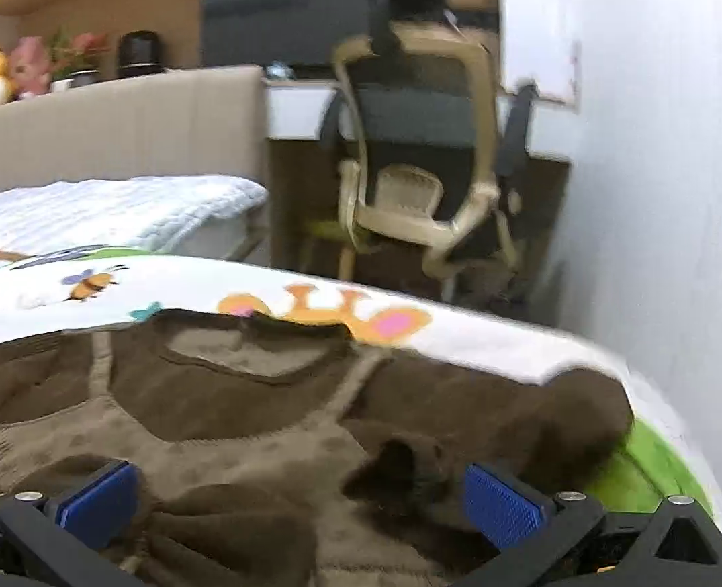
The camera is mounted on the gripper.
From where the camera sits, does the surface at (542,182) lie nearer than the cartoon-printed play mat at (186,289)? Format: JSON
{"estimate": false}
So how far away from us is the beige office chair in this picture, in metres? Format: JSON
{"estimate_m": 1.30}
